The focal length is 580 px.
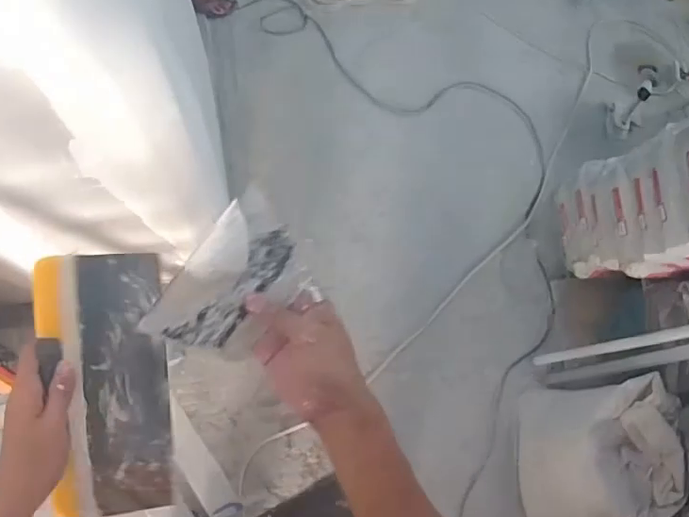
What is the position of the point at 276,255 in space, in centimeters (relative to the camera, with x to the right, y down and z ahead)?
(-5.9, -0.3, 49.7)

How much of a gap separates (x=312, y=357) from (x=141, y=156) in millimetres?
635

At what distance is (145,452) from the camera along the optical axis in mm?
496

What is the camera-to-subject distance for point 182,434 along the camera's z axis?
121.2 cm

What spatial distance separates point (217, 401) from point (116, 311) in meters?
1.090

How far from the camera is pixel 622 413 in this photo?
1209mm

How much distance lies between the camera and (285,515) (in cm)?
68.6

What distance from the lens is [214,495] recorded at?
4.067ft

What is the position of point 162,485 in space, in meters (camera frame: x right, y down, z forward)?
(-0.170, 0.220, 0.509)

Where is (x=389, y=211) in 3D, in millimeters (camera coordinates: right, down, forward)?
(136, -138, 1713)

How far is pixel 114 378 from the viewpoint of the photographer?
490 millimetres

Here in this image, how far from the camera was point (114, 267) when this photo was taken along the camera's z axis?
50.3cm

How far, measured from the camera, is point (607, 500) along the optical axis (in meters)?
1.224

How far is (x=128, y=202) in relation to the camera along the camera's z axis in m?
1.085

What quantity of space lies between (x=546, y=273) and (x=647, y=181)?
0.531m
